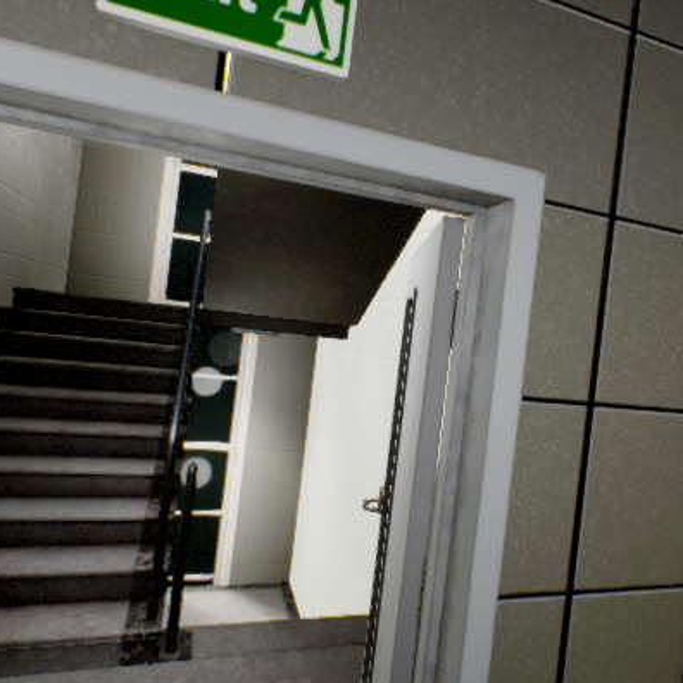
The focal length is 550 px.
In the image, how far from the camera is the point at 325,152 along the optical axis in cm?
119

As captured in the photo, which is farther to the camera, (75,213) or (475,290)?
(75,213)

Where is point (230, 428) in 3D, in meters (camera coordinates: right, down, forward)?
(-1.41, 1.14, 7.53)

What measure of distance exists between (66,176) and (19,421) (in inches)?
133

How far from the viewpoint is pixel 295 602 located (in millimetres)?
7081

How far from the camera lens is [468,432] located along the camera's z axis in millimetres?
1409

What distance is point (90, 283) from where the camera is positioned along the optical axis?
22.6 ft

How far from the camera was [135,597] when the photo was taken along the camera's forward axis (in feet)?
10.2

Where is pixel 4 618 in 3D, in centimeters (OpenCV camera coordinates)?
(-157, 131, 287)

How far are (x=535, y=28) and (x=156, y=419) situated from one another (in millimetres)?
3705

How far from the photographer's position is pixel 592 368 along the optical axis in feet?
4.57

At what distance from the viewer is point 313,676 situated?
9.19 feet

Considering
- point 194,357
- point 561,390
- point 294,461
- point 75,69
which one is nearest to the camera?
point 75,69

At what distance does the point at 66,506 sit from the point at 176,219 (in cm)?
459

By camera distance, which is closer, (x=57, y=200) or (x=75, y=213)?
(x=57, y=200)

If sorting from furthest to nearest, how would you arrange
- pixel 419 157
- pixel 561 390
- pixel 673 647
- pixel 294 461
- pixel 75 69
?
pixel 294 461
pixel 673 647
pixel 561 390
pixel 419 157
pixel 75 69

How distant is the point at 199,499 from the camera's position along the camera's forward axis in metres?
7.49

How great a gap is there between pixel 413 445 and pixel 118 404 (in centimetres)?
310

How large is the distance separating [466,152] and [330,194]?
109 inches

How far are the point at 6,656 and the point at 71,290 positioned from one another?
4876 millimetres

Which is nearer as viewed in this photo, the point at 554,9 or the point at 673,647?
the point at 554,9

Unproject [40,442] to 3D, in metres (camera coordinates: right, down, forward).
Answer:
(-1.89, 0.64, 3.81)

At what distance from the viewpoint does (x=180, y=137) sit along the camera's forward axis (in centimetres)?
121
